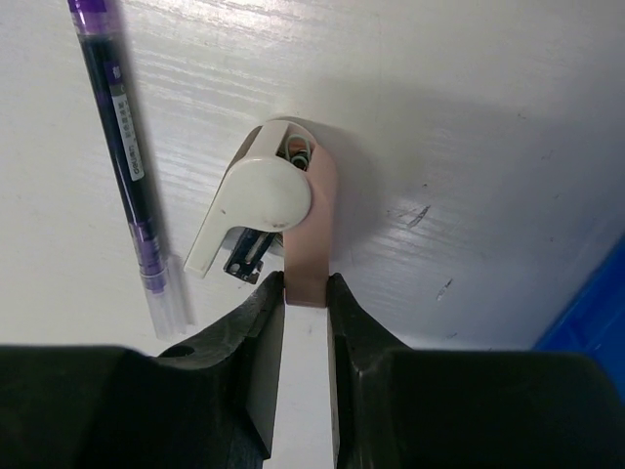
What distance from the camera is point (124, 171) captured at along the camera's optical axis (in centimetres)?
13.6

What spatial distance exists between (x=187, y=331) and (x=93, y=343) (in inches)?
2.41

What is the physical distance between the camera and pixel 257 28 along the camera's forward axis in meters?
0.11

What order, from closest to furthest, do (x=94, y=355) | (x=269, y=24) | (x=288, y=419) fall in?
(x=94, y=355) → (x=288, y=419) → (x=269, y=24)

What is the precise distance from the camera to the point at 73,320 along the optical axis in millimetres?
198

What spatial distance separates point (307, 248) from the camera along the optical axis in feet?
0.41

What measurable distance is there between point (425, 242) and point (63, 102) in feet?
0.46

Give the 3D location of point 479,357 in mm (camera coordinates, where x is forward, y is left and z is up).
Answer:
(33, -14, -11)

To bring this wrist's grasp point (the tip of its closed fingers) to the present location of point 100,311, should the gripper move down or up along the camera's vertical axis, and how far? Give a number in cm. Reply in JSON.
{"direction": "down", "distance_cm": 2.1}

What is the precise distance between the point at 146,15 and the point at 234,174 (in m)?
0.06

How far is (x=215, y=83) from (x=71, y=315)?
15.0 centimetres

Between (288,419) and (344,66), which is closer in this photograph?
(288,419)

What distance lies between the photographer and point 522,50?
0.11 meters

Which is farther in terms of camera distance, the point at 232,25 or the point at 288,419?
the point at 232,25

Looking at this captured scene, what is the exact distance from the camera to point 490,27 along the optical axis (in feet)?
0.34

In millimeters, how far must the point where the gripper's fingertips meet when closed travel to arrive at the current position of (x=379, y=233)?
34

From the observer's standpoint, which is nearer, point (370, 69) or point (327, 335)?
point (327, 335)

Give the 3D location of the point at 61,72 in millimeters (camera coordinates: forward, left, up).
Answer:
(126, 87, 53)

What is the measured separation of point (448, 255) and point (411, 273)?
0.02m

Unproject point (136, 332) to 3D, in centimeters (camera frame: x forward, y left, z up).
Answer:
(19.7, 9.6, -5.2)

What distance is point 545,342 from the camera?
16.3 centimetres

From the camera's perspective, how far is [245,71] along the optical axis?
0.12 metres

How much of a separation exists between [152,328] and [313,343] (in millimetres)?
145

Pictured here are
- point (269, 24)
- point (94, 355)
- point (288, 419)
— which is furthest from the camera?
point (269, 24)

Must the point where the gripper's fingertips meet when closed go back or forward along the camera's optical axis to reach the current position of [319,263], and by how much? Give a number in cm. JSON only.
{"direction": "back", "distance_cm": 2.1}

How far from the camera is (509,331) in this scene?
0.17m

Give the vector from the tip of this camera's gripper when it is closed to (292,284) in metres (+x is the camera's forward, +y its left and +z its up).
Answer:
(-0.018, 0.004, 0.001)
